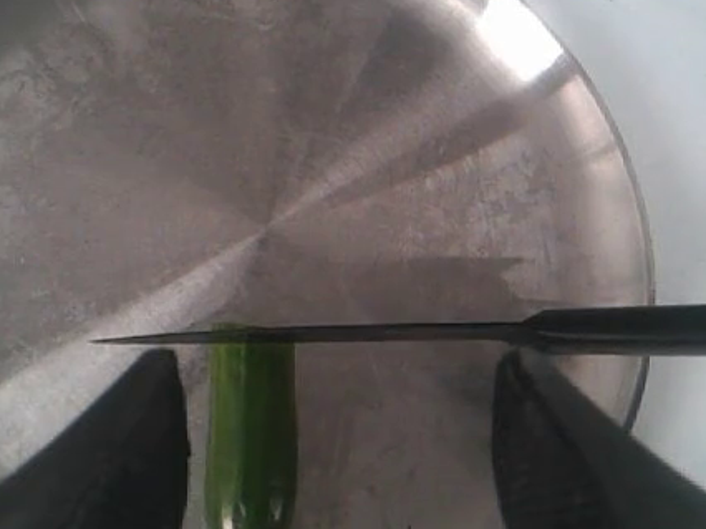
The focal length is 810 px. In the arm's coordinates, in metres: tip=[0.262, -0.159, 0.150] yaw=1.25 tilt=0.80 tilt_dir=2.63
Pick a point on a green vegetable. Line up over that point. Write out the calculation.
Green vegetable: pixel (251, 461)
Going straight down, the gripper lands at: (250, 477)
Gap right in the image ≈ 0.001 m
Gap up in the image ≈ 0.003 m
Image right, in the arm's axes = (cos(yaw), sin(yaw)) = (cos(1.25), sin(1.25)) = (0.315, 0.949)
Image up, in the arm's axes = (-sin(yaw), cos(yaw)) = (-0.949, 0.315)
Move = gap right × image right + gap up × image up = 0.001 × (0.315, 0.949) + 0.003 × (-0.949, 0.315) = (-0.003, 0.002) m
Target = tip + move = (0.262, -0.159) + (-0.003, 0.002) = (0.259, -0.157) m
Length of the move = √((-0.003)² + 0.002²) = 0.004 m
Already lined up (within 0.02 m)? 0.004 < 0.02, so yes
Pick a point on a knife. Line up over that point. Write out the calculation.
Knife: pixel (464, 330)
Going straight down, the gripper lands at: (250, 477)
Gap right in the image ≈ 0.072 m
Gap up in the image ≈ 0.048 m
Image right, in the arm's axes = (cos(yaw), sin(yaw)) = (cos(1.25), sin(1.25)) = (0.315, 0.949)
Image up, in the arm's axes = (-sin(yaw), cos(yaw)) = (-0.949, 0.315)
Move = gap right × image right + gap up × image up = 0.072 × (0.315, 0.949) + 0.048 × (-0.949, 0.315) = (-0.023, 0.083) m
Target = tip + move = (0.262, -0.159) + (-0.023, 0.083) = (0.239, -0.076) m
Length of the move = √((-0.023)² + 0.083²) = 0.086 m
Already lined up (within 0.02 m)? 0.086 ≥ 0.02, so no
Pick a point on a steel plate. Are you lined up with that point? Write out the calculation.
Steel plate: pixel (216, 78)
Going straight down, the gripper lands at: (250, 477)
Gap right in the image ≈ -0.016 m
Gap up in the image ≈ 0.137 m
Image right, in the arm's axes = (cos(yaw), sin(yaw)) = (cos(1.25), sin(1.25)) = (0.315, 0.949)
Image up, in the arm's axes = (-sin(yaw), cos(yaw)) = (-0.949, 0.315)
Move = gap right × image right + gap up × image up = -0.016 × (0.315, 0.949) + 0.137 × (-0.949, 0.315) = (-0.135, 0.028) m
Target = tip + move = (0.262, -0.159) + (-0.135, 0.028) = (0.127, -0.131) m
Length of the move = √((-0.135)² + 0.028²) = 0.138 m
Lined up (within 0.02 m)? 0.138 ≥ 0.02, so no
